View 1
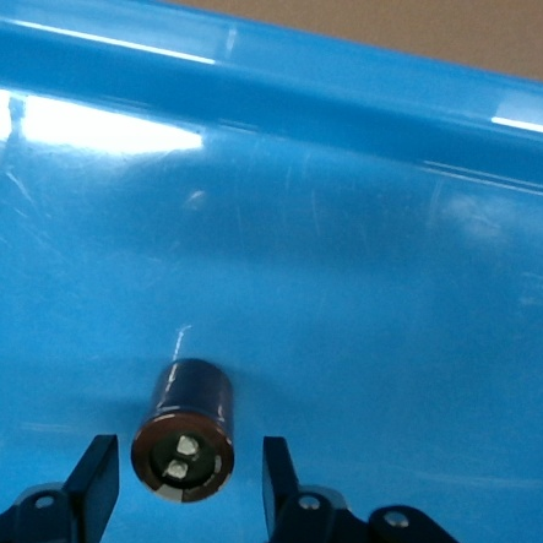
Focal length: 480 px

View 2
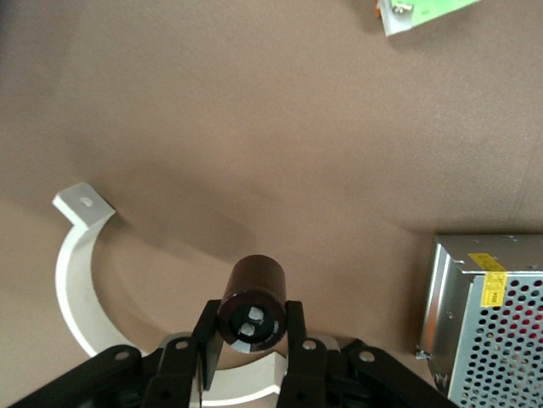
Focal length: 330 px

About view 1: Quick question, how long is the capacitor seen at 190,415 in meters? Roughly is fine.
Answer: 0.05 m
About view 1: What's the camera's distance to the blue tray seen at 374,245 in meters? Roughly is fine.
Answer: 0.16 m
